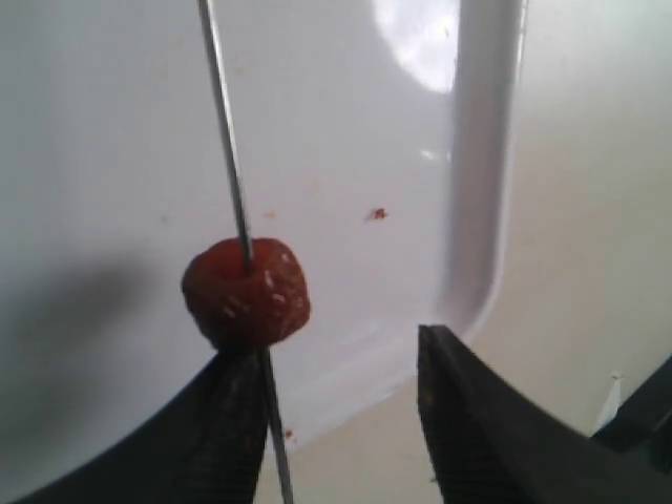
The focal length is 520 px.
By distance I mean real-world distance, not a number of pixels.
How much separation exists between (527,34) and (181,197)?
0.128 meters

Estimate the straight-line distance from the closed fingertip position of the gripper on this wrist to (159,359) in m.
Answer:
0.047

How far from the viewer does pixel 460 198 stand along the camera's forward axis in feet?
0.579

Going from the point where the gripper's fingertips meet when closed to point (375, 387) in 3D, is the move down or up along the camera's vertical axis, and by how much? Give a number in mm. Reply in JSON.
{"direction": "down", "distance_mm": 23}

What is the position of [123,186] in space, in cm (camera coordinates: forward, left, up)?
(11.1, 4.5, 0.9)

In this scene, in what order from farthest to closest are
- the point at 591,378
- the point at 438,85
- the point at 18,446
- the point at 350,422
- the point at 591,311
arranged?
the point at 591,378 → the point at 591,311 → the point at 350,422 → the point at 438,85 → the point at 18,446

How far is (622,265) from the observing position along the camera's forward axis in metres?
0.277

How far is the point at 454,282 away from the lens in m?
0.189

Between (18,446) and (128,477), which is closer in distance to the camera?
(128,477)

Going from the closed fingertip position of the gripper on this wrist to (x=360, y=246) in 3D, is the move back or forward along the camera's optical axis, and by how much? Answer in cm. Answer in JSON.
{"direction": "forward", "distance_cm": 3.9}

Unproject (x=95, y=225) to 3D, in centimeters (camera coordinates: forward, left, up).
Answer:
(11.1, 5.1, 0.1)

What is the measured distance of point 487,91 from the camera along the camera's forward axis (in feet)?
0.530

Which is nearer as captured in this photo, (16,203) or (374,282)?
(16,203)

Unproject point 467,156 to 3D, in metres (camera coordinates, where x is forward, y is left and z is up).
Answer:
(0.170, -0.044, 0.024)

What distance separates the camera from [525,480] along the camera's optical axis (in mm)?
61

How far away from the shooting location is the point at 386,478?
211 mm

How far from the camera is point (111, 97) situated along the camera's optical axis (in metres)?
0.105

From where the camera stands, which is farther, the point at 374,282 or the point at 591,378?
the point at 591,378

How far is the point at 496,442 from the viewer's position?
2.80 inches

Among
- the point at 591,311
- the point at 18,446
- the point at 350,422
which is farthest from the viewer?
the point at 591,311

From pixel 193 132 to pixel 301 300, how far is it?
0.046 metres

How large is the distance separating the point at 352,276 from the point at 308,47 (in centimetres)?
6.9

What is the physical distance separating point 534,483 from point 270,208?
0.092 m

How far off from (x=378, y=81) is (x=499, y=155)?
6.5cm

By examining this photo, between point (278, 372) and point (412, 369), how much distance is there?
56mm

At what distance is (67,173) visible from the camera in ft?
0.342

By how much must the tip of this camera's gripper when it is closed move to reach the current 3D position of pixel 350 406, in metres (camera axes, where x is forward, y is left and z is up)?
(0.063, -0.004, -0.031)
